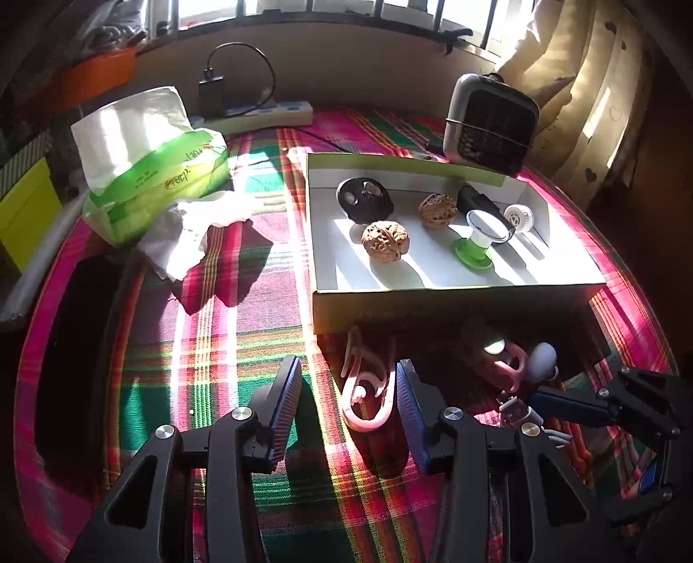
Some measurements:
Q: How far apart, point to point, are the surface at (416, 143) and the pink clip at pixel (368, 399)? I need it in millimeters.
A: 359
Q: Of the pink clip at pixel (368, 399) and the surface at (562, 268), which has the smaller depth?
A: pink clip at pixel (368, 399)
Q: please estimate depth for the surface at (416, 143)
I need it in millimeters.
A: 337
